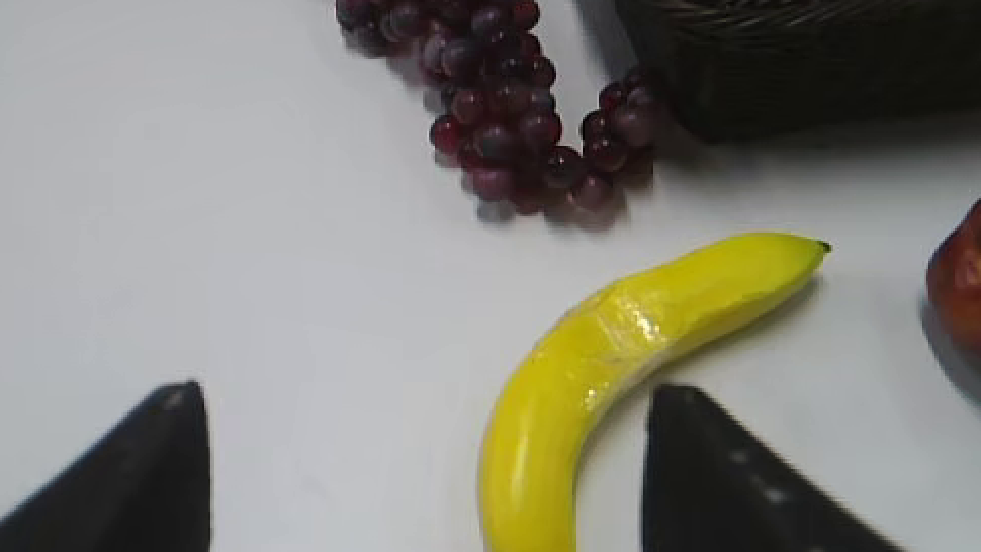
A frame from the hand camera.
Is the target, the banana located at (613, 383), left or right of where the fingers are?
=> right
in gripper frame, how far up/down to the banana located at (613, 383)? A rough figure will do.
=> down by 0.12 m
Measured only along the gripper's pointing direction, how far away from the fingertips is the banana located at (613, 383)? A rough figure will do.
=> 0.22 m
